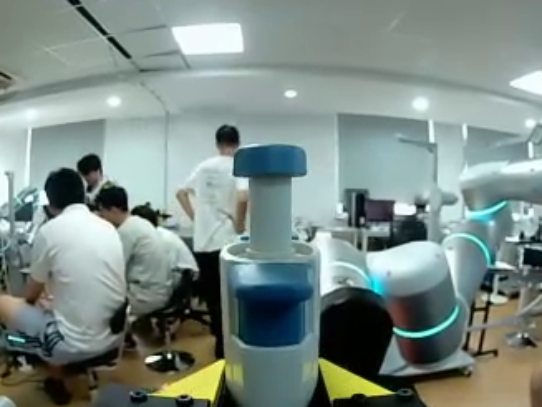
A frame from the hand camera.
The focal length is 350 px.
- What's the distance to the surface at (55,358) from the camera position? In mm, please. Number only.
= 1194
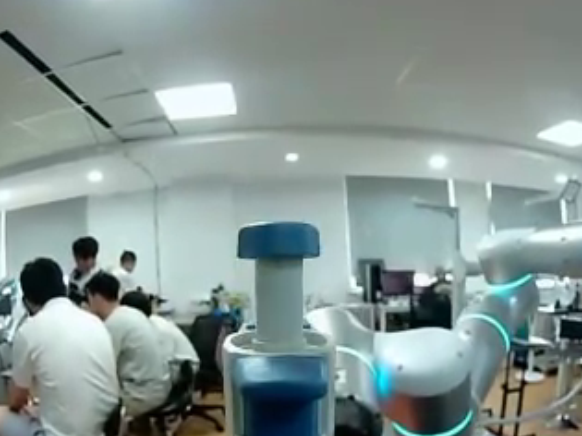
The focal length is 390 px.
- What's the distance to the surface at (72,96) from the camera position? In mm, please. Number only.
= 2576
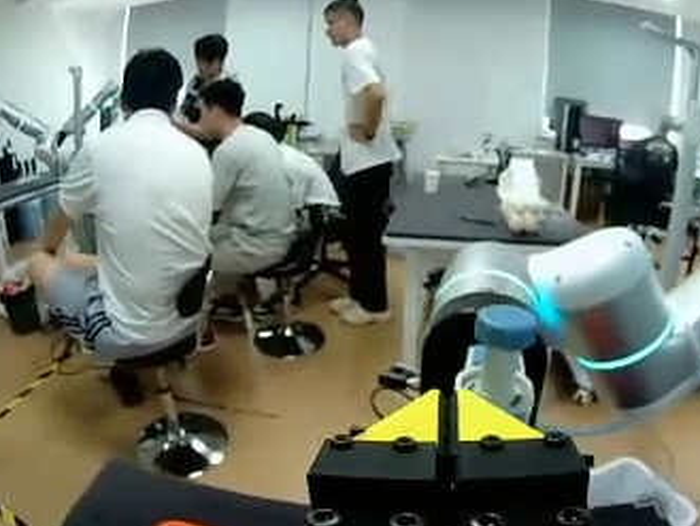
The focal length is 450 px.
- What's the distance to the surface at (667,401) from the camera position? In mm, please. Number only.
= 320
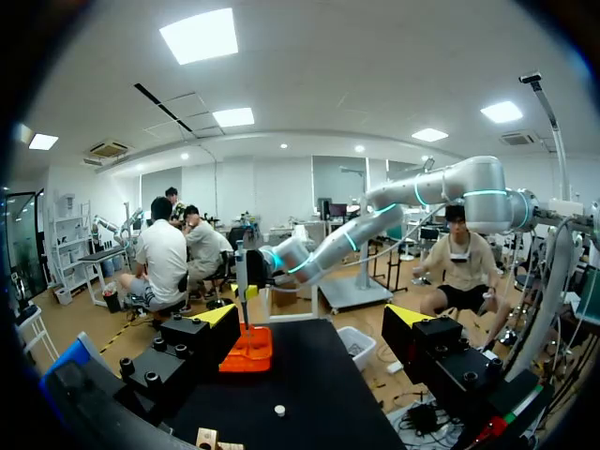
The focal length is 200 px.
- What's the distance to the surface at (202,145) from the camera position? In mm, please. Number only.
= 3311
